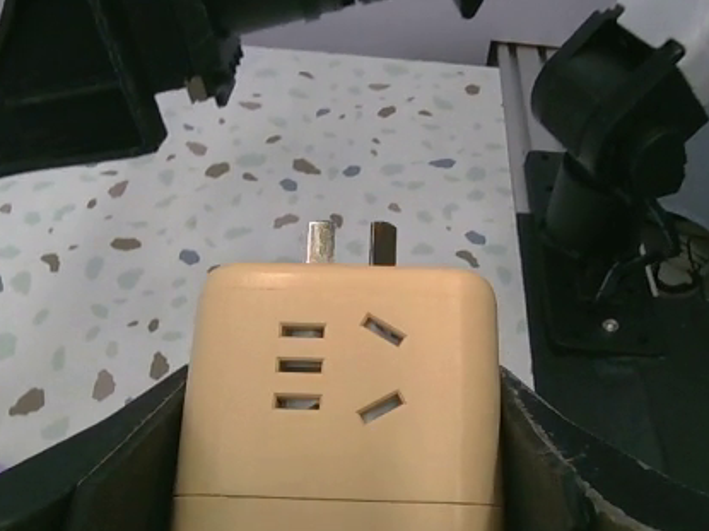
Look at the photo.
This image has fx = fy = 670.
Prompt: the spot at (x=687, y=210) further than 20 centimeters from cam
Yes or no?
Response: Yes

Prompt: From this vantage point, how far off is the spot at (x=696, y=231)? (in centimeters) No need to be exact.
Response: About 47 centimeters.

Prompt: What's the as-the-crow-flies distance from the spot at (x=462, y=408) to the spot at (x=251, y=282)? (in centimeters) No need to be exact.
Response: Straight line: 4 centimeters.

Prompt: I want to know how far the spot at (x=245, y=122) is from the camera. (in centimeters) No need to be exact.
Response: Roughly 56 centimeters from the viewpoint.

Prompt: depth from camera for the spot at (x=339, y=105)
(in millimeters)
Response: Somewhere near 589 millimeters.

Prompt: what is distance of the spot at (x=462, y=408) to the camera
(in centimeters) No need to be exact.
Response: The spot at (x=462, y=408) sits about 11 centimeters away.

